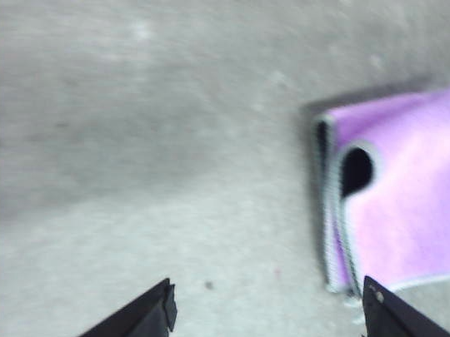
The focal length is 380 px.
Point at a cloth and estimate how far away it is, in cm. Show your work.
Pixel: (397, 157)
Edges: (392, 97), (407, 285)
Apparent span = sqrt((407 - 392)^2 + (285 - 97)^2) = 189 px
Physical span: about 13.2 cm
Distance = focal length * physical span / apparent span = 380 * 13.2 / 189 = 26.5 cm
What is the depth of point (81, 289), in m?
0.19
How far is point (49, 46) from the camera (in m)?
0.18
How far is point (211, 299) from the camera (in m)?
0.22
